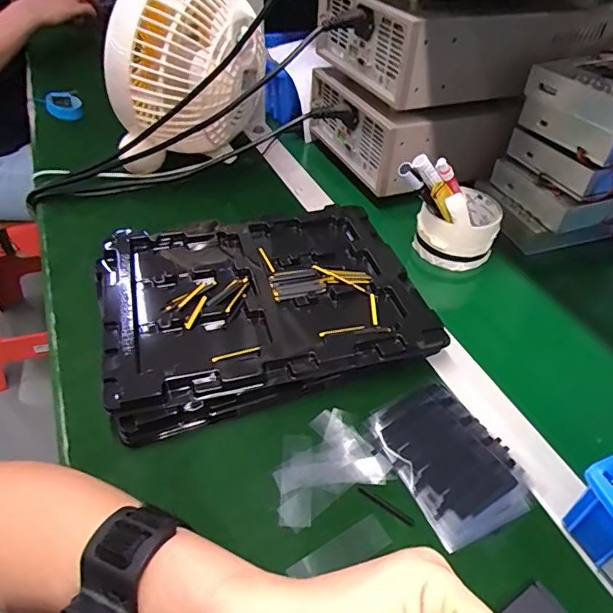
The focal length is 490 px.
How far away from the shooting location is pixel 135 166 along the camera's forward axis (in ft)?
1.86

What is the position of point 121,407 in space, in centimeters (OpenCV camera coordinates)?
(-13.1, 7.1, 34.4)

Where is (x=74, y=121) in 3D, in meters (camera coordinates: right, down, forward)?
(-0.339, -0.270, 0.713)

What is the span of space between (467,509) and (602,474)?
3.39 inches

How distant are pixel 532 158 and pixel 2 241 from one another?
97.5 cm

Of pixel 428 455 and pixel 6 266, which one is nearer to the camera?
pixel 428 455

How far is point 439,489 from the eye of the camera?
335 millimetres

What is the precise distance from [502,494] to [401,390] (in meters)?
0.10

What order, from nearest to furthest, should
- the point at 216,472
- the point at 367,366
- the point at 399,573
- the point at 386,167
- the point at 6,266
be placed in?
1. the point at 399,573
2. the point at 216,472
3. the point at 367,366
4. the point at 386,167
5. the point at 6,266

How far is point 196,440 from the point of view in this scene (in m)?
0.36

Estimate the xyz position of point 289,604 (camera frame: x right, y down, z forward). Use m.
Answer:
(-0.007, 0.119, 0.195)

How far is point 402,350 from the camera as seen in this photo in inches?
15.57

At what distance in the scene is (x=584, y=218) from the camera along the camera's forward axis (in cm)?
54.2

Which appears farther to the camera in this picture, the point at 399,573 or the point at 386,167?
the point at 386,167

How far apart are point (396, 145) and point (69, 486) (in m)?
0.46

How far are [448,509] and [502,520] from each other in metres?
0.04

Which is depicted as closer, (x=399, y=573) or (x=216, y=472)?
(x=399, y=573)

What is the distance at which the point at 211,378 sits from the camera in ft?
1.20

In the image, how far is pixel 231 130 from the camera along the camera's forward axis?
608 millimetres

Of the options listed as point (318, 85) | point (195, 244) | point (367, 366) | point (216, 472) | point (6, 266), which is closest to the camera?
point (216, 472)

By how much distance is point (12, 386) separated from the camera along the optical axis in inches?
48.40

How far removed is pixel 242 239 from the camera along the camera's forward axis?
501 millimetres

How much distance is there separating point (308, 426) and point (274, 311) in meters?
0.10
